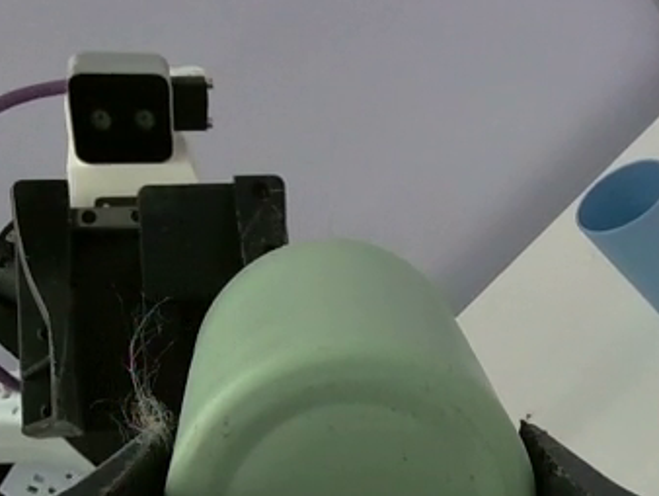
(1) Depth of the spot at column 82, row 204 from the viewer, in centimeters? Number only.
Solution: 32.2
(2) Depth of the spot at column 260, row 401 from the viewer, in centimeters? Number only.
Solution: 10.7
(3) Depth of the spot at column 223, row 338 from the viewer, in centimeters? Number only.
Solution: 13.2
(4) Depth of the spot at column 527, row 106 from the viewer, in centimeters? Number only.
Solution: 93.4
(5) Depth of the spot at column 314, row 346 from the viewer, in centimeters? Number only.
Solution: 10.9
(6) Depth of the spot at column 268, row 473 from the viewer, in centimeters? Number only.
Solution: 10.8
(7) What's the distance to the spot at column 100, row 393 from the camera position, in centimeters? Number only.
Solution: 29.3
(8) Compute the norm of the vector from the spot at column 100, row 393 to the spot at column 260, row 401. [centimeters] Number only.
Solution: 20.5
